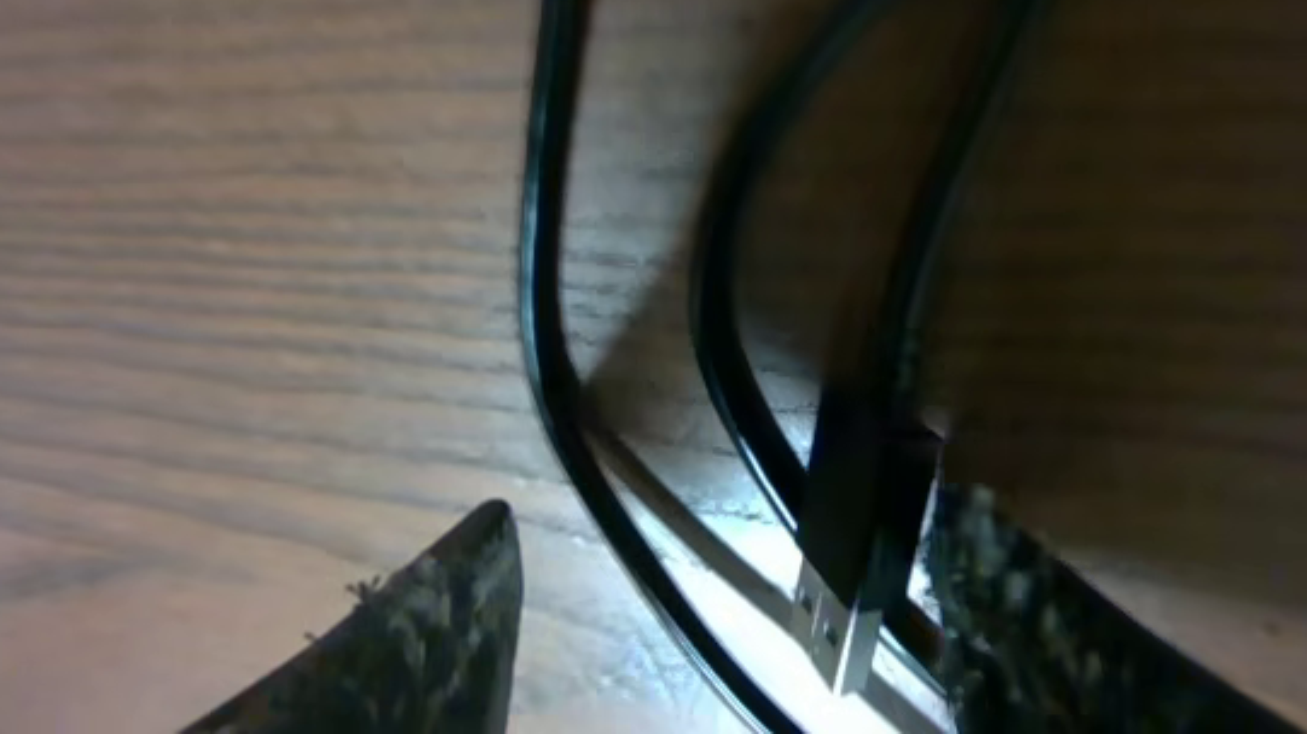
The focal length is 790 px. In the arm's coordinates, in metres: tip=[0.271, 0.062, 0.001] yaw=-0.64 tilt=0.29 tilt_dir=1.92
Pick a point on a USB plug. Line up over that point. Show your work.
USB plug: at (854, 554)
Going straight down, the gripper lands at: (724, 534)
Offset right in the image: about 0.018 m
Offset up in the image: about 0.006 m (measured parallel to the ground, though from here the point appears below the landing spot)
Image right, in the arm's axes = (cos(yaw), sin(yaw)) = (cos(-0.64), sin(-0.64)) = (0.802, -0.597)
Image up, in the arm's axes = (-sin(yaw), cos(yaw)) = (0.597, 0.802)
Move = offset right * image right + offset up * image up = 0.018 * (0.802, -0.597) + 0.006 * (0.597, 0.802) = (0.018, -0.006) m
New position = tip + move = (0.271, 0.062) + (0.018, -0.006) = (0.289, 0.056) m
Distance to move = sqrt(0.018^2 + (-0.006)^2) = 0.019 m
Lined up to begin with (within 0.02 m)? 0.019 < 0.02, so yes
